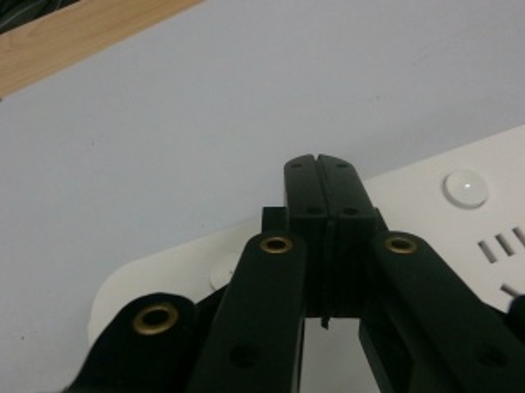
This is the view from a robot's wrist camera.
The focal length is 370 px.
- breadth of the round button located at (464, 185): 15 millimetres.
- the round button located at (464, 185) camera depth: 128 millimetres.
